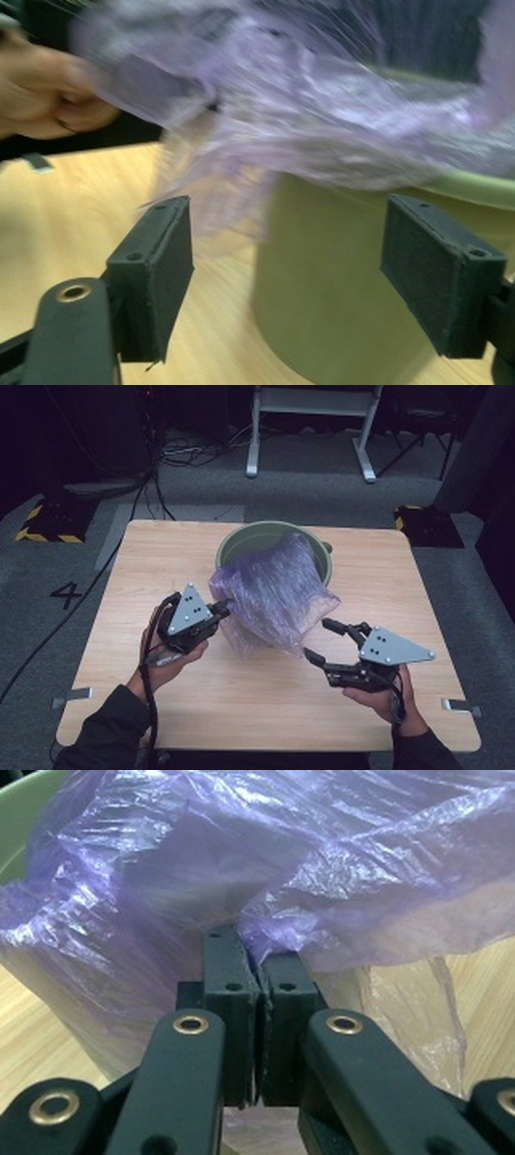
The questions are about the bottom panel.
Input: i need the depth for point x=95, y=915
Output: approximately 10.7 cm
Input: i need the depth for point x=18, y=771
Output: approximately 168.5 cm
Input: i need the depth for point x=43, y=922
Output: approximately 10.1 cm
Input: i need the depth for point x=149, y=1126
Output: approximately 5.2 cm
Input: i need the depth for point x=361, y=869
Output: approximately 10.5 cm
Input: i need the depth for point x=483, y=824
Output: approximately 10.8 cm
